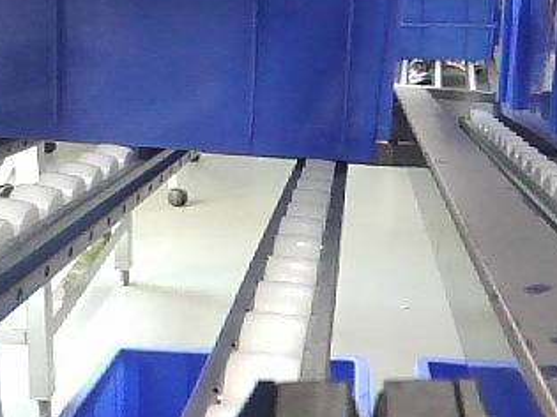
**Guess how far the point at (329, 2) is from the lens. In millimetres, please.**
571 millimetres

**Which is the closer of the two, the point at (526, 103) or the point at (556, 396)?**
the point at (556, 396)

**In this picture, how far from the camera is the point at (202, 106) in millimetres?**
602 millimetres

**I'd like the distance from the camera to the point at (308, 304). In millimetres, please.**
409 millimetres

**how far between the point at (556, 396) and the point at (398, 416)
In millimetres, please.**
183 millimetres

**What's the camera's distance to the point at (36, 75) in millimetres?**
606 millimetres

